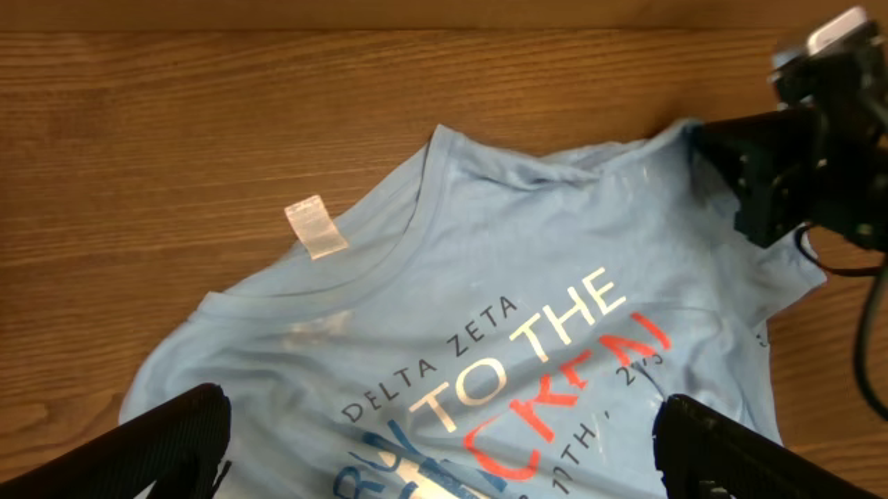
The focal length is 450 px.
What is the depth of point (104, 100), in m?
0.316
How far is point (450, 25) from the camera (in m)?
0.374
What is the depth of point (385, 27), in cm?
36.5
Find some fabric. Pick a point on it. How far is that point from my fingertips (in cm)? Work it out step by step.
Where the fingertips would meet: pixel (440, 410), depth: about 9.5 cm
Fabric: pixel (451, 362), depth: about 31.9 cm
Ahead = object depth - fingertip depth = 31.9 - 9.5 = 22.4 cm
Right of the fingertips: about 0.6 cm
Down from the fingertips: about 4.5 cm
Straight-line distance = sqrt(ahead^2 + right^2 + down^2) = sqrt(22.4^2 + 0.6^2 + 4.5^2) = 22.9 cm
